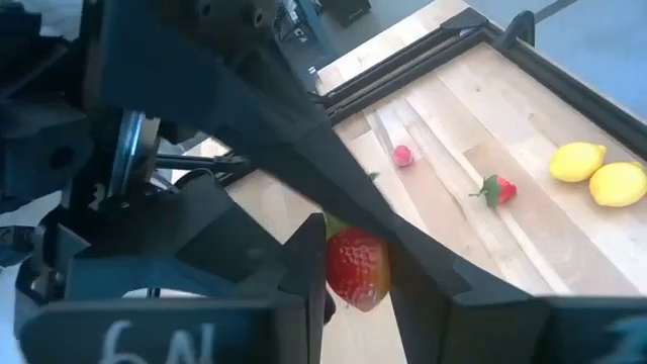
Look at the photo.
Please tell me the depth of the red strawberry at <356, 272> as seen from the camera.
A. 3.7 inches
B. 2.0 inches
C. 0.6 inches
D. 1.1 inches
A
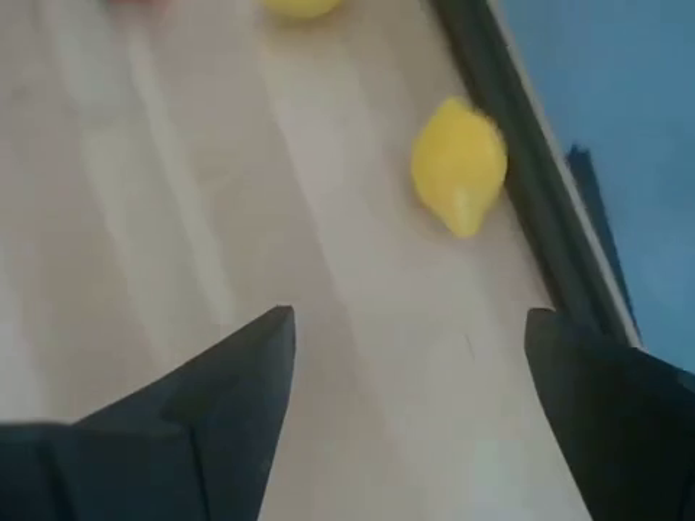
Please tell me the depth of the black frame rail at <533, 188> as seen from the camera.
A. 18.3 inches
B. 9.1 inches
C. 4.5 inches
B
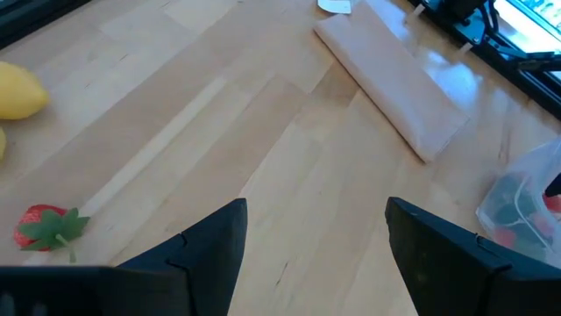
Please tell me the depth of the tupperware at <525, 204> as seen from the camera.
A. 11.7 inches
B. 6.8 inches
A
